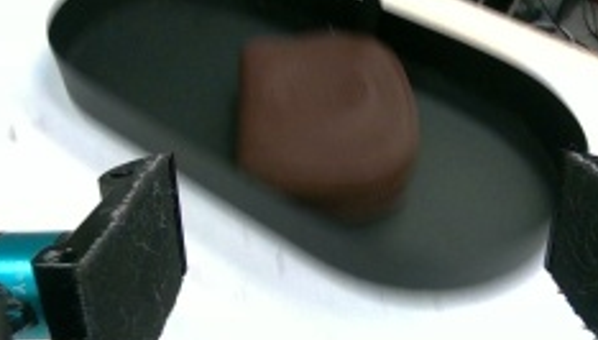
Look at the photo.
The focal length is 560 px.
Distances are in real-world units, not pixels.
Measure the spot at (x=537, y=3) to the spot at (x=451, y=136), straight line.
151.9 cm

Straight-line distance, the brown block at (x=330, y=123) to the tray at (x=126, y=42)?
16.2 cm

what depth is the tray at (x=126, y=42) at
34.5 cm

Estimate the distance from the camera to the spot at (x=371, y=180).
23.9 cm

